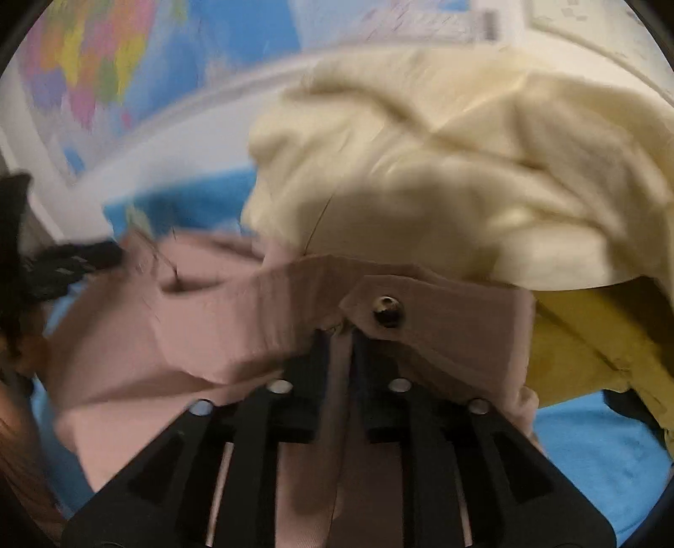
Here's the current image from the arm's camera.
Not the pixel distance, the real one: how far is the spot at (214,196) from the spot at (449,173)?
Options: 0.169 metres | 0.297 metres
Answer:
0.297 metres
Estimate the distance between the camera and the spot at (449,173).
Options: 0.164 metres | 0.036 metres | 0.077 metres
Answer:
0.077 metres
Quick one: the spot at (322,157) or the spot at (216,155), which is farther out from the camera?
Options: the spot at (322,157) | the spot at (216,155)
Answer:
the spot at (216,155)
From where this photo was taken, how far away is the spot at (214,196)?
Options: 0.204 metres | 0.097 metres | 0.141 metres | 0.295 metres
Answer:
0.295 metres
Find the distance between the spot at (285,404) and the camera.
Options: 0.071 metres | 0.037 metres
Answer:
0.071 metres
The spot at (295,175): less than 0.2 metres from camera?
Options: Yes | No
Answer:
Yes
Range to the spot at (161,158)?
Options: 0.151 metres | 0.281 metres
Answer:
0.281 metres
